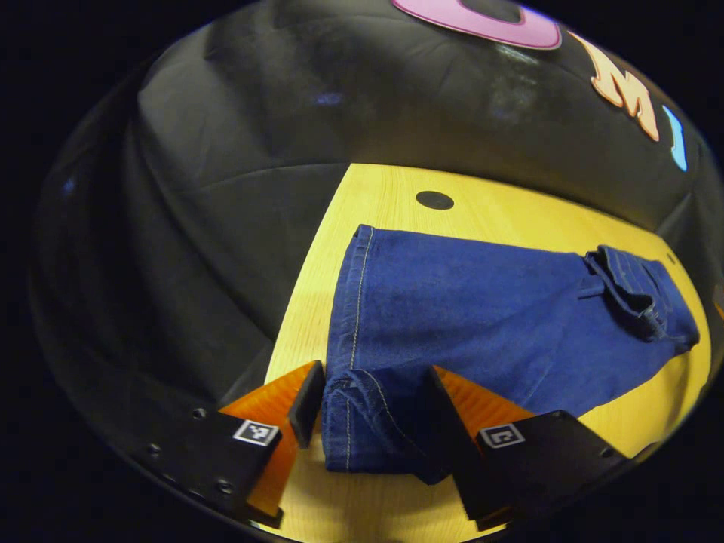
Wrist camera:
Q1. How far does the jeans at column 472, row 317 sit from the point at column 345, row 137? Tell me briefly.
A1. Best guess: 36.8 cm.

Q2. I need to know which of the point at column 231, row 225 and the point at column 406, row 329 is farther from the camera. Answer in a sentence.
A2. It would be the point at column 231, row 225.

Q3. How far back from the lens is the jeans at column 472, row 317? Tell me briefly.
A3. About 16.9 cm from the camera.

